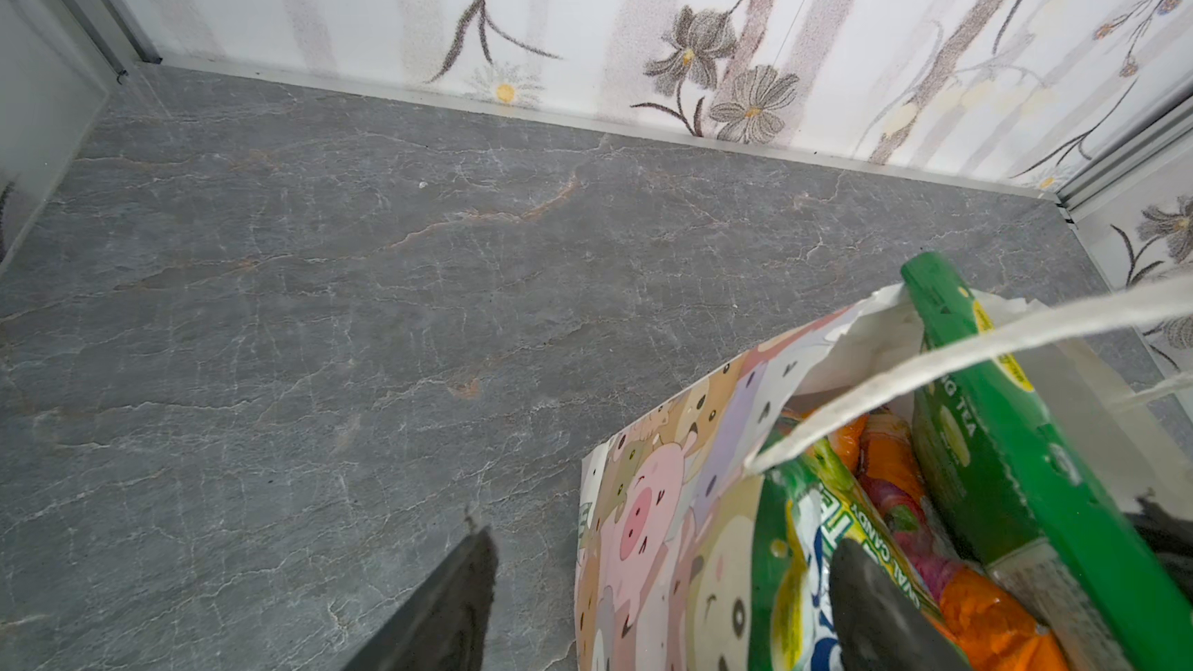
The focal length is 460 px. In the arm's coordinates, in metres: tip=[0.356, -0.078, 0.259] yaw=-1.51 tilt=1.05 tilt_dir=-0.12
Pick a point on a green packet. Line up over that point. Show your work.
Green packet: pixel (1022, 502)
Spot straight below the gripper: (544, 590)
Offset right in the image ~ 0.090 m
Offset up in the image ~ 0.012 m
Image right, in the arm's axes = (cos(yaw), sin(yaw)) = (cos(-1.51), sin(-1.51)) = (0.061, -0.998)
Image up, in the arm's axes = (-sin(yaw), cos(yaw)) = (0.998, 0.061)
Move = offset right * image right + offset up * image up = 0.090 * (0.061, -0.998) + 0.012 * (0.998, 0.061) = (0.017, -0.089) m
New position = tip + move = (0.356, -0.078) + (0.017, -0.089) = (0.373, -0.167) m
Length of the move = sqrt(0.017**2 + (-0.089)**2) = 0.091 m
Lined up before moving (within 0.02 m)? 0.091 >= 0.02, so no
